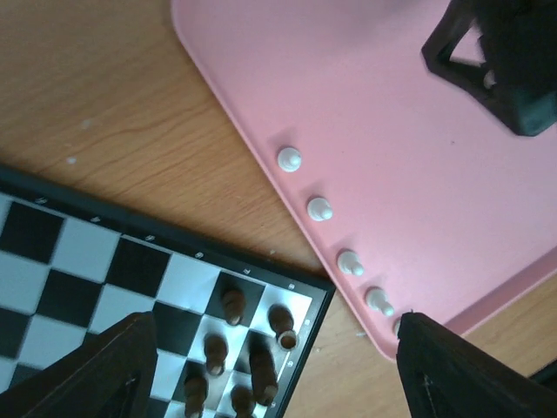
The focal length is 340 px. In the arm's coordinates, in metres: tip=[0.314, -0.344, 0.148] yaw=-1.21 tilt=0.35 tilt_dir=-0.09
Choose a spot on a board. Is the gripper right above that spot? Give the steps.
Board: at (85, 261)
Going straight down, the gripper lands at: (245, 237)
Offset right in the picture ≈ -0.098 m
Offset up in the picture ≈ -0.010 m
Picture right, in the arm's axes = (cos(yaw), sin(yaw)) = (cos(-1.21), sin(-1.21)) = (0.353, -0.936)
Picture up, in the arm's axes = (-sin(yaw), cos(yaw)) = (0.936, 0.353)
Move = offset right · picture right + offset up · picture up = -0.098 · (0.353, -0.936) + (-0.010) · (0.936, 0.353) = (-0.044, 0.088) m
New position = tip + move = (0.314, -0.344) + (-0.044, 0.088) = (0.270, -0.256) m
Distance to move = √((-0.044)² + 0.088²) = 0.098 m
Lined up (within 0.02 m)? 0.098 ≥ 0.02, so no
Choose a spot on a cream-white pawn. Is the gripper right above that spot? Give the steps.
Cream-white pawn: at (376, 296)
Going straight down, the gripper lands at: (245, 237)
Offset right in the picture ≈ 0.093 m
Offset up in the picture ≈ -0.046 m
Picture right, in the arm's axes = (cos(yaw), sin(yaw)) = (cos(-1.21), sin(-1.21)) = (0.353, -0.936)
Picture up, in the arm's axes = (-sin(yaw), cos(yaw)) = (0.936, 0.353)
Move = offset right · picture right + offset up · picture up = 0.093 · (0.353, -0.936) + (-0.046) · (0.936, 0.353) = (-0.010, -0.103) m
New position = tip + move = (0.314, -0.344) + (-0.010, -0.103) = (0.304, -0.447) m
Distance to move = √((-0.010)² + (-0.103)²) = 0.103 m
Lined up (within 0.02 m)? 0.103 ≥ 0.02, so no
